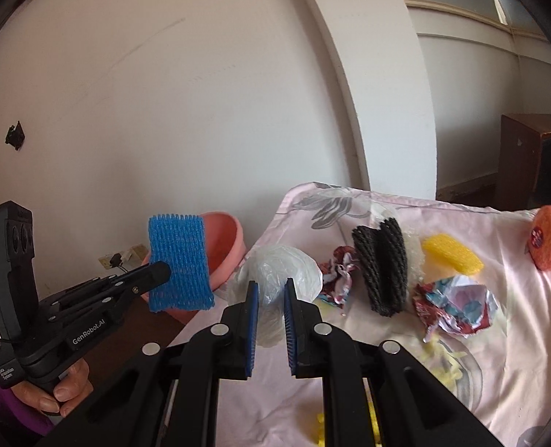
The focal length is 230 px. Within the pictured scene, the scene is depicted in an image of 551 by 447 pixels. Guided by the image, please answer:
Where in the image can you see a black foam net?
[382, 268]

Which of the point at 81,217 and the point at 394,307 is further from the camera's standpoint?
the point at 81,217

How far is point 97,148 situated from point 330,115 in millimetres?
890

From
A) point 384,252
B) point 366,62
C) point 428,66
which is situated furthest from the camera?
point 428,66

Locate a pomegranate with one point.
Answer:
(546, 244)

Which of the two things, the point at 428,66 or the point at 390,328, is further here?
the point at 428,66

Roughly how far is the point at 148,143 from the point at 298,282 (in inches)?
31.13

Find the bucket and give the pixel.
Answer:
[228,244]

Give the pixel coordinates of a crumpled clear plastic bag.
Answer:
(280, 272)

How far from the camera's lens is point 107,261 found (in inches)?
39.89

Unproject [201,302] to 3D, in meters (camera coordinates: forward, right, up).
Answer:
(0.192, -0.069, -0.074)

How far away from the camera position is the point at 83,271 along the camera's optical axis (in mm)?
1098

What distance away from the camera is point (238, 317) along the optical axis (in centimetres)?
8.7

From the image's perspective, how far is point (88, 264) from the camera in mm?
1051

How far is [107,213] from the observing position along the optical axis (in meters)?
0.839

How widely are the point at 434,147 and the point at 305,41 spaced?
0.522 meters

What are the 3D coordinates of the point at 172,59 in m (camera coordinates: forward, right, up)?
(0.515, -0.322, 0.522)

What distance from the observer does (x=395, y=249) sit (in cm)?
19.8

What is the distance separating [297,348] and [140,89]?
83.6cm

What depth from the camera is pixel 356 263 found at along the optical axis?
9.04 inches

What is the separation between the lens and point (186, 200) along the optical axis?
32.20 inches
